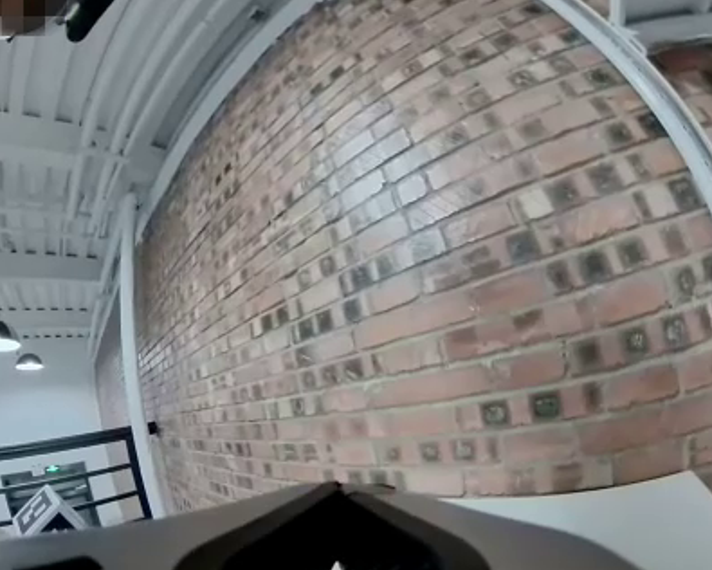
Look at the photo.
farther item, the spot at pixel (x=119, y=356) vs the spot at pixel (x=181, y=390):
spot at pixel (x=119, y=356)
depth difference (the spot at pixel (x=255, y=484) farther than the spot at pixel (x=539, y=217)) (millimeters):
295
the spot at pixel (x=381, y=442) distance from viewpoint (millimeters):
481
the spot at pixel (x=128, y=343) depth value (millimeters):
1291
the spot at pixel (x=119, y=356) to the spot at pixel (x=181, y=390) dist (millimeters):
1795
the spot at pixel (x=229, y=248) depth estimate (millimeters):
908
